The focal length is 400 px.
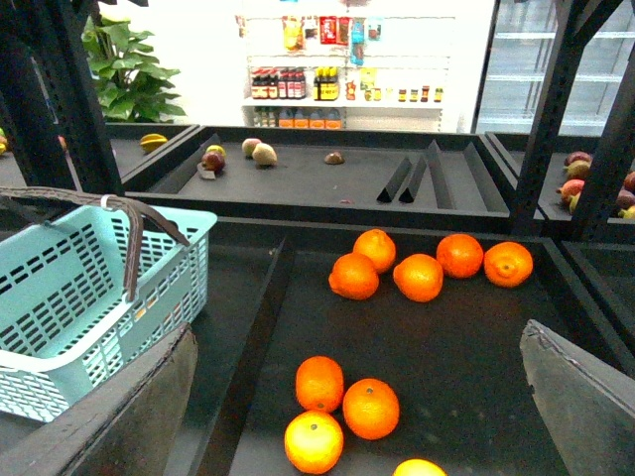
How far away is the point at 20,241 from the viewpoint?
0.64 m

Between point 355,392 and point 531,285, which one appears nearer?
point 355,392

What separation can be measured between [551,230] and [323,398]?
0.67 metres

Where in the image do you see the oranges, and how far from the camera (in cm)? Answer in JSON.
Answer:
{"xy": [369, 407], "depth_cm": 52.8}

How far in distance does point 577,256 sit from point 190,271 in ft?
2.49

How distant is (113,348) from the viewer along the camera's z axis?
48.6cm

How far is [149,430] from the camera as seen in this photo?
78 mm

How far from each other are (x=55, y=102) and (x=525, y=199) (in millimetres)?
1045

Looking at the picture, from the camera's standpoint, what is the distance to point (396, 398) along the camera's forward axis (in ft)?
1.82

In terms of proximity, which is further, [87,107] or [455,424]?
[87,107]

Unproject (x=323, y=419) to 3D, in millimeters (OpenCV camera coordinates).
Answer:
(8, 233, 518)

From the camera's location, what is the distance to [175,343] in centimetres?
8.7

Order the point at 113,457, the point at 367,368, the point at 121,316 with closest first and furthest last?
the point at 113,457 < the point at 121,316 < the point at 367,368

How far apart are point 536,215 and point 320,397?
67.5cm

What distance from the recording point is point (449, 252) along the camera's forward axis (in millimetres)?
816

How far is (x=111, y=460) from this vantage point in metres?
0.07

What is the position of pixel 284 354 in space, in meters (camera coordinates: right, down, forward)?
(-0.058, 0.193, 0.683)

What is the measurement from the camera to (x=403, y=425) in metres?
0.56
